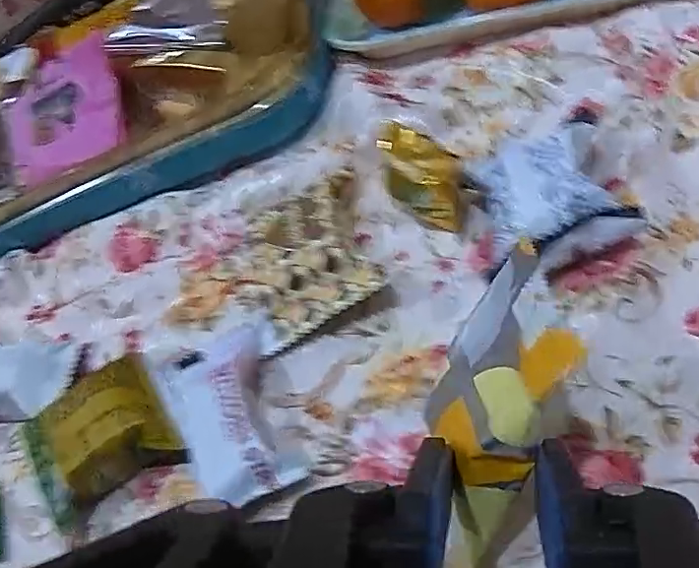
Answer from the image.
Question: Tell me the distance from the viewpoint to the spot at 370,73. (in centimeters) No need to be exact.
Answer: 32

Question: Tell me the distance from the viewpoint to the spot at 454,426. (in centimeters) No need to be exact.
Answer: 14

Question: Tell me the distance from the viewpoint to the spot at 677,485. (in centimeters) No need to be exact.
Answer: 17

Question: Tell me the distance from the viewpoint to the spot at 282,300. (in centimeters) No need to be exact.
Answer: 25

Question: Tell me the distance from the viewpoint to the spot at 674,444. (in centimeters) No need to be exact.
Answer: 18

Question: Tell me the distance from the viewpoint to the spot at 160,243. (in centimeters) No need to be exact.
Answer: 31

